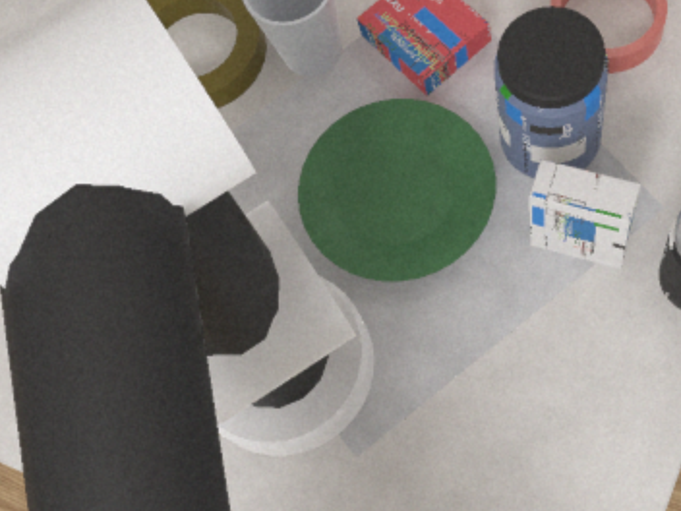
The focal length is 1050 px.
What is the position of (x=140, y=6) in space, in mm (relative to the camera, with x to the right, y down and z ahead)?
(-78, -98, 433)

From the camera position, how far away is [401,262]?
79.6cm

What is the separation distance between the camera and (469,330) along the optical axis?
779 mm

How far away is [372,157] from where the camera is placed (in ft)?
2.755

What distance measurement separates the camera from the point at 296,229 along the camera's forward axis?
83.4 cm

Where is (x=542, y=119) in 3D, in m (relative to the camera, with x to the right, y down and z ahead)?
(0.138, -0.093, 0.713)

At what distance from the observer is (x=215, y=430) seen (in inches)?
17.48

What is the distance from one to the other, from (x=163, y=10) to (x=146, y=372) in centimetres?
54.5

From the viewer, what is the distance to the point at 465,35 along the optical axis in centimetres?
83.8

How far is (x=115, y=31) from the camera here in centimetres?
43.1

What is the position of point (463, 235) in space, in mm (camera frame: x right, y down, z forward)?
(93, -16, 793)

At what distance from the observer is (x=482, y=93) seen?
2.777 ft

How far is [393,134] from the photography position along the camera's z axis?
84.0 cm
